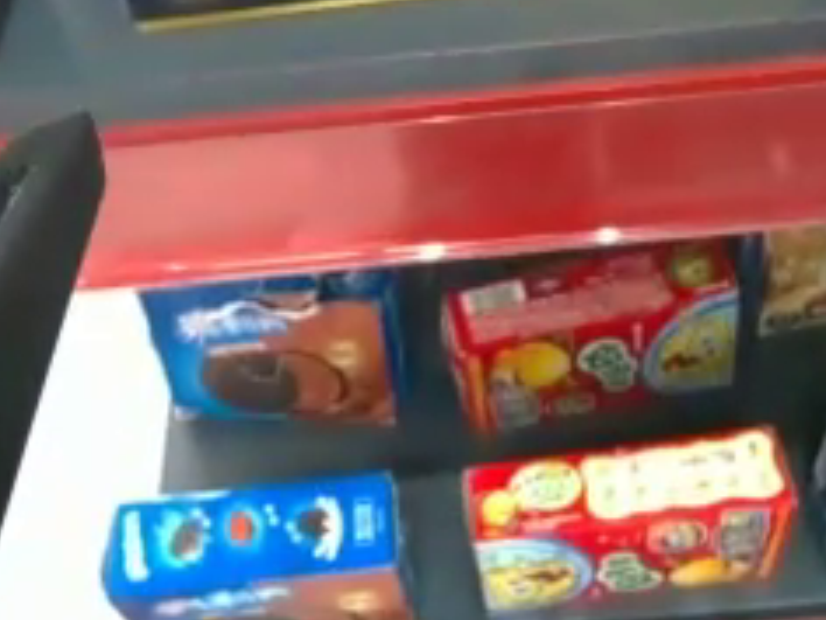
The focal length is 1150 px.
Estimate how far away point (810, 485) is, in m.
0.584
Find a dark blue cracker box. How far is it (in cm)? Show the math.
Pixel: (250, 569)
Opposite edges: (107, 586), (399, 555)
Size in the image = √((399 − 107)² + (586 − 555)²) = 294 px
True size ≈ 13.1 cm
Distance from the camera = focal length × true size / size in the image = 1150 × 13.1 / 294 = 51.2 cm
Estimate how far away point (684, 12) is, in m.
0.247
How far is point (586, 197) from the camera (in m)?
0.255
